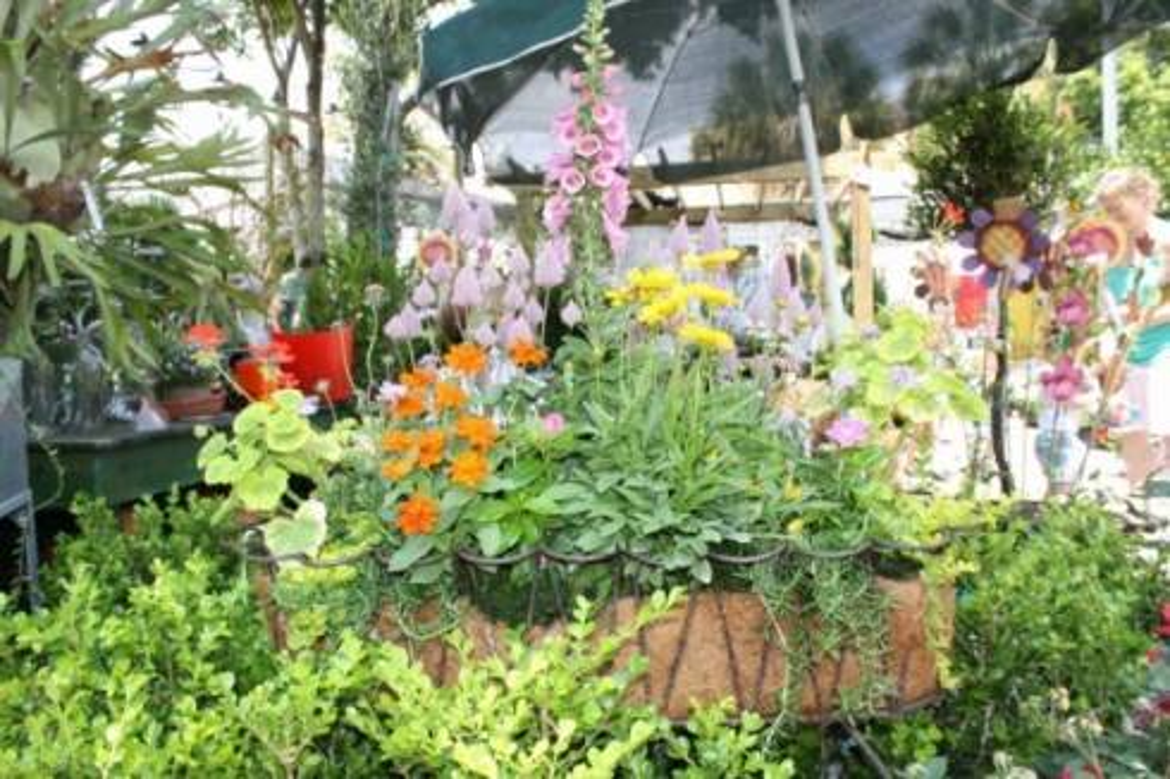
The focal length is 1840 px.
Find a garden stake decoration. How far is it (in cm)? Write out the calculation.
Pixel: (1004, 273)
Edges: (1004, 493), (1006, 199)
Apparent span = sqrt((1006 - 1004)^2 + (493 - 199)^2) = 294 px
Actual span: about 58.1 cm
Depth = focal length * actual span / apparent span = 1840 * 58.1 / 294 = 363.6 cm
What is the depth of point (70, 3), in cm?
399.5
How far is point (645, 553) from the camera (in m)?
2.95
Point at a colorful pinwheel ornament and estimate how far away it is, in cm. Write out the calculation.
Pixel: (1004, 247)
Edges: (961, 235), (1042, 259)
Apparent span = sqrt((1042 - 961)^2 + (259 - 235)^2) = 84 px
Actual span: about 16.7 cm
Depth = focal length * actual span / apparent span = 1840 * 16.7 / 84 = 365.8 cm
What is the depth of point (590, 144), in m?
3.18
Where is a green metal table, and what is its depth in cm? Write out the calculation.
Pixel: (115, 462)
Edges: (29, 476), (230, 421)
Apparent span = sqrt((230 - 29)^2 + (476 - 421)^2) = 208 px
Actual span: about 55.3 cm
Depth = focal length * actual span / apparent span = 1840 * 55.3 / 208 = 489.2 cm
